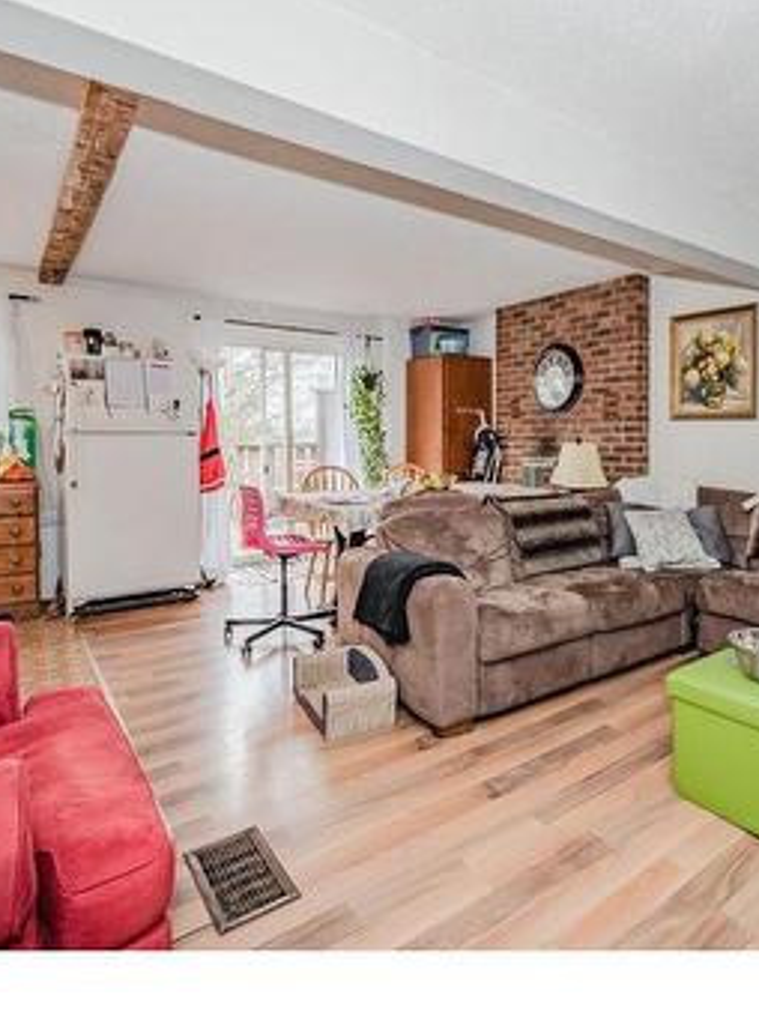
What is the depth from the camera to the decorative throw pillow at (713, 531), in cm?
363.1
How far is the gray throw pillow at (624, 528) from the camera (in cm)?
364.5
